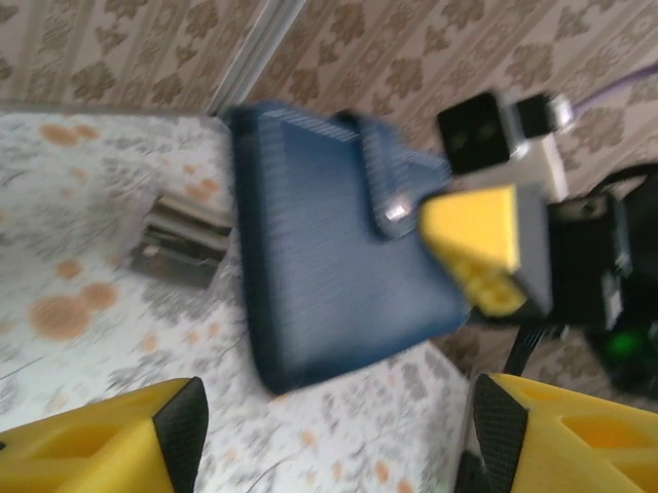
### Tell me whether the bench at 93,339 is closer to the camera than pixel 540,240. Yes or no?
No

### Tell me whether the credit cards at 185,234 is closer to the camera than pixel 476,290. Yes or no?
No

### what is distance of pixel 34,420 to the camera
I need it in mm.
289 millimeters

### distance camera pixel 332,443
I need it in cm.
44.6 centimeters

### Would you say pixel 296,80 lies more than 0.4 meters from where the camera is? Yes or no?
Yes

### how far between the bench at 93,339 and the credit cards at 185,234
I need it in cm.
13.6 centimeters

